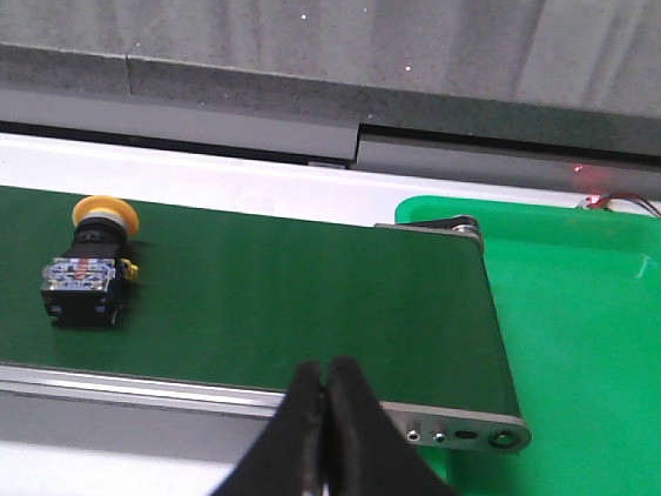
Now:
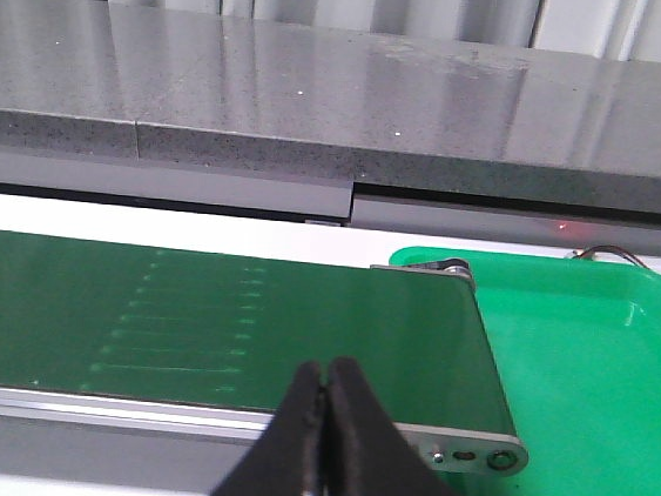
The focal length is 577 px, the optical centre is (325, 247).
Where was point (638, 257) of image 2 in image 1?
[656, 206]
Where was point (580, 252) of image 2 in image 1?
[596, 199]
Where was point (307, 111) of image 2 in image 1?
[311, 40]
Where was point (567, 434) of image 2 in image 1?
[572, 399]
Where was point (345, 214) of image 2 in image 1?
[350, 156]
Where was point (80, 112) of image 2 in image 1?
[66, 44]
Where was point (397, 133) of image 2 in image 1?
[407, 67]
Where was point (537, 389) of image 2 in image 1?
[543, 350]
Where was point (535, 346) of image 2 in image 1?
[544, 303]
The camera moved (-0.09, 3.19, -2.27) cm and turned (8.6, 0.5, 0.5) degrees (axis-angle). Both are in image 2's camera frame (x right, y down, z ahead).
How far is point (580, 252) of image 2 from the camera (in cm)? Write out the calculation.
Same point in image 1: (596, 199)
Lens distortion: small
With the camera's turn undone = (596, 199) rotated by (-8.6, -0.5, -0.5) degrees = (589, 283)
Parallax in y = 283 - 252 = 31 px
Pixels from centre = 283 - 247 = 36 px
Depth = (focal length · move down - pixels from centre · move ahead) / parallax = (577 · 3.19 - 36 · (-2.27)) / 31 = (1840.63 - (-81.72)) / 31 = 1922.35 / 31 = 62.0 cm
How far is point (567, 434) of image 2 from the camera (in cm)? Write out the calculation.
Same point in image 1: (572, 399)
Lens distortion: small
With the camera's turn undone = (572, 399) rotated by (-8.6, -0.5, -0.5) degrees = (581, 493)
Parallax in y = 493 - 434 = 59 px
Pixels from centre = 493 - 247 = 246 px
Depth = (focal length · move down - pixels from centre · move ahead) / parallax = (577 · 3.19 - 246 · (-2.27)) / 59 = (1840.63 - (-558.42)) / 59 = 2399.05 / 59 = 40.7 cm
